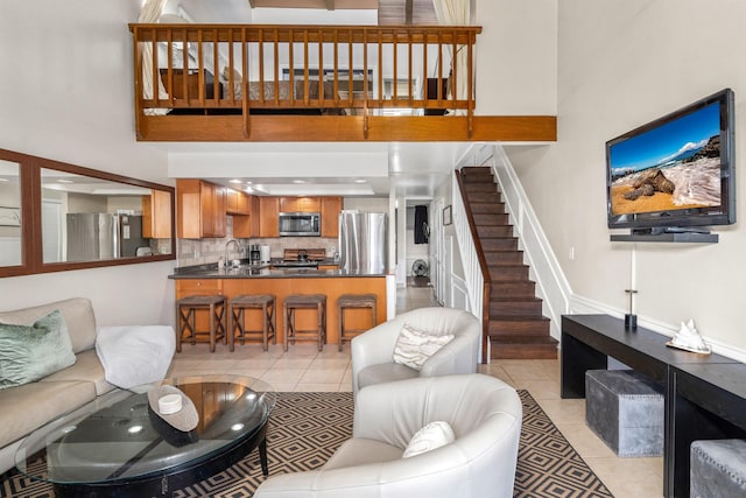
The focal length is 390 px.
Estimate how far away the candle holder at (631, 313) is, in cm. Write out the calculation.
Edge pixels: (630, 288), (630, 330)
Physical size ≈ 29.5 cm
Size in pixels = 330 - 288 = 42 px
Depth = focal length × physical size / size in pixels = 390 × 29.5 / 42 = 273.9 cm
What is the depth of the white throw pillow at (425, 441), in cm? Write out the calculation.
Edge pixels: (402, 455), (455, 436)
Physical size ≈ 19.7 cm
Size in pixels = √((455 - 402)² + (455 - 436)²) = 56 px
Depth = focal length × physical size / size in pixels = 390 × 19.7 / 56 = 137.2 cm
